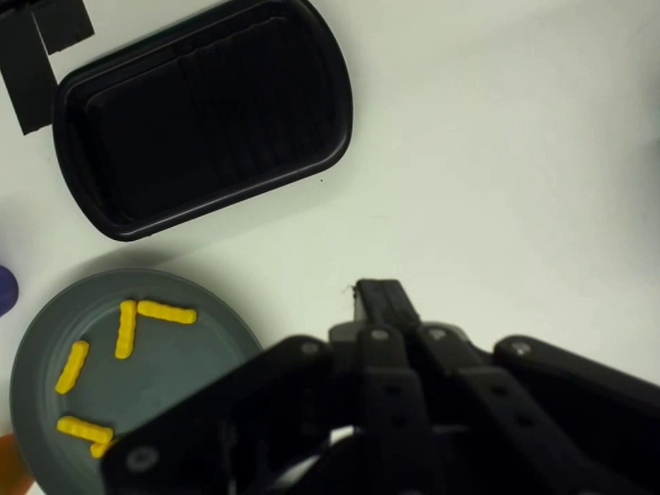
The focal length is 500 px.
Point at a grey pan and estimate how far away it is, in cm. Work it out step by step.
Position in the image: (185, 355)
Endpoints: (19, 447), (199, 286)
Size in the image = √((199 - 19)² + (447 - 286)²) = 241 px
True size ≈ 22.6 cm
Depth = focal length × true size / size in the image = 500 × 22.6 / 241 = 46.9 cm
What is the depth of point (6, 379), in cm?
49.6
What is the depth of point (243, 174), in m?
0.436
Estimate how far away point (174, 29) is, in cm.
42.1
